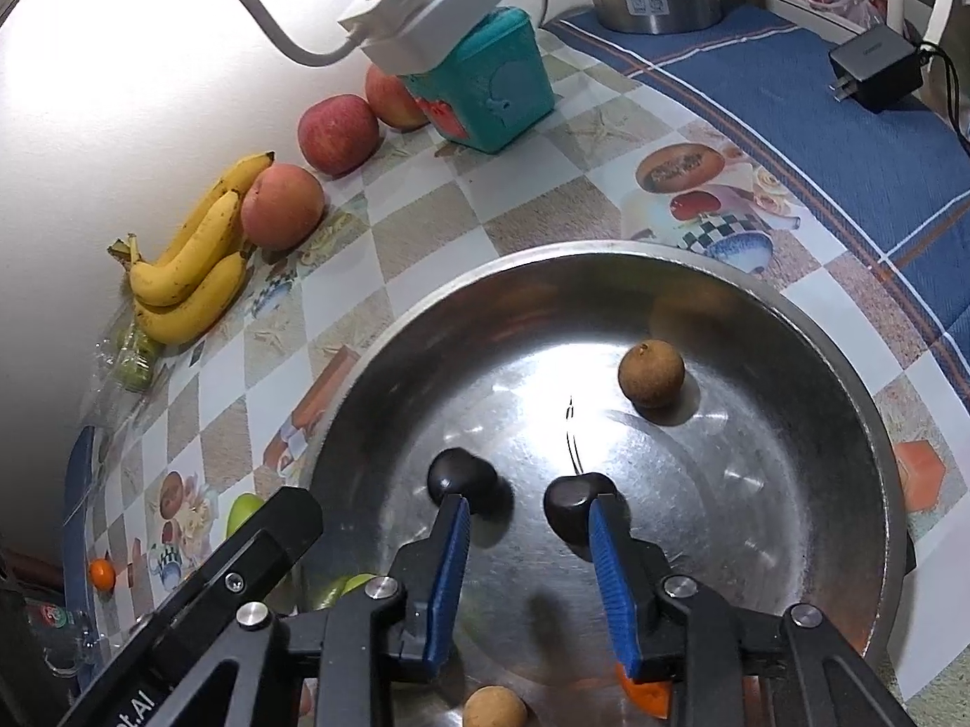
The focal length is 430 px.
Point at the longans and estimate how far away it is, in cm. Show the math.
Position in the image: (651, 375)
Edges: (628, 399), (681, 355)
Span in pixels = √((681 − 628)² + (399 − 355)²) = 69 px
Real span ≈ 2.6 cm
Depth = focal length × real span ÷ span in pixels = 430 × 2.6 ÷ 69 = 16.2 cm
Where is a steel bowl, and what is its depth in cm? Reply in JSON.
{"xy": [790, 314], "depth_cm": 12.7}
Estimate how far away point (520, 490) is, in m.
0.174
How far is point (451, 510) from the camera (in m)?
0.109
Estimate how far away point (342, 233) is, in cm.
28.1
